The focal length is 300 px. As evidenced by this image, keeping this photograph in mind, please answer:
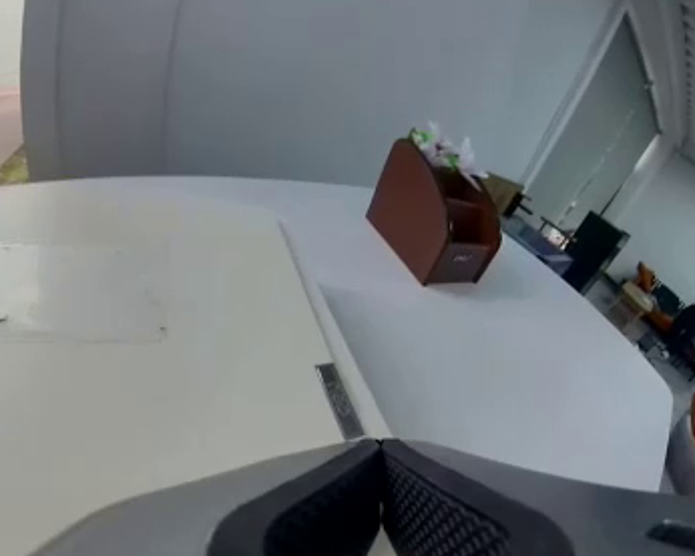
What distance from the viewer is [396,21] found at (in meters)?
0.79

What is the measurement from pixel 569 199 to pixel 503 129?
187.0cm

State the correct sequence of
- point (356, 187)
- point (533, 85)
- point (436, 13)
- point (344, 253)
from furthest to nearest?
point (533, 85)
point (436, 13)
point (356, 187)
point (344, 253)

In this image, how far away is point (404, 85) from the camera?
38.21 inches

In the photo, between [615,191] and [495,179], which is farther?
[615,191]

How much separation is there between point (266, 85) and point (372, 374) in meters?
0.88

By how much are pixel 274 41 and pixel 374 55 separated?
0.33m

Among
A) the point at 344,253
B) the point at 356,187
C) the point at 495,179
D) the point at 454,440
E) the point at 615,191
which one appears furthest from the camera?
the point at 615,191

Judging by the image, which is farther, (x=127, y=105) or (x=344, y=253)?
(x=127, y=105)

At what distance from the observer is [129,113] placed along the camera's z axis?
2.156 ft

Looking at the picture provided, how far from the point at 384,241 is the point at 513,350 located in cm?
20.2

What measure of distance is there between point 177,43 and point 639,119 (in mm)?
4092

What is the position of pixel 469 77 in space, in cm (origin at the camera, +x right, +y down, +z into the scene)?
(47.5, -82.5, 105.3)

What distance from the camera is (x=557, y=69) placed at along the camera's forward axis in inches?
47.58

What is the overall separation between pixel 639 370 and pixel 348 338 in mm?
468

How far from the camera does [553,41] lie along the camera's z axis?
1.07m

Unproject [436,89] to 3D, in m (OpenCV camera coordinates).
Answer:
(0.329, -0.731, 1.035)

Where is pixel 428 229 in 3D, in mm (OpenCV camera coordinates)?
(86, -52, 314)

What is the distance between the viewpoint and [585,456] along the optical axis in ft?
0.65

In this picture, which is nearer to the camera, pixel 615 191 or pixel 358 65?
pixel 358 65

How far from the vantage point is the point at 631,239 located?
11.621 ft

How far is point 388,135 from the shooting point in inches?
42.93

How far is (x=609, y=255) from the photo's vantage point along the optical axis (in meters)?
2.21
